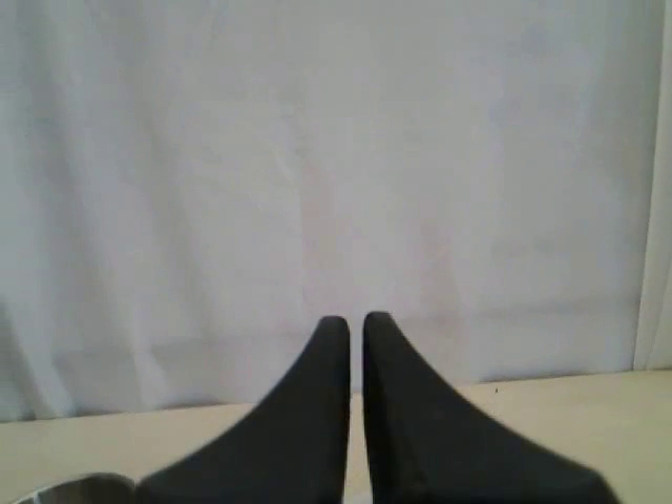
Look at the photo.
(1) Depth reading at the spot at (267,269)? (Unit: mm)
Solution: Looks like 737 millimeters.
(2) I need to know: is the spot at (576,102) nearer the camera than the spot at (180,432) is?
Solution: Yes.
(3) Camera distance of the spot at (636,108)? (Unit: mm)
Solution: About 648 millimeters from the camera.
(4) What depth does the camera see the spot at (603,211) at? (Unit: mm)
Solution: 688 millimeters, roughly.
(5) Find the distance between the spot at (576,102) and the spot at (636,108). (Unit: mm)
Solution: Around 74 millimeters.
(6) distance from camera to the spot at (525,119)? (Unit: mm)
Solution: The camera is 657 millimeters from the spot at (525,119).
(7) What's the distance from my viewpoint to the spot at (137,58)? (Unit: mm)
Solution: Approximately 658 millimeters.
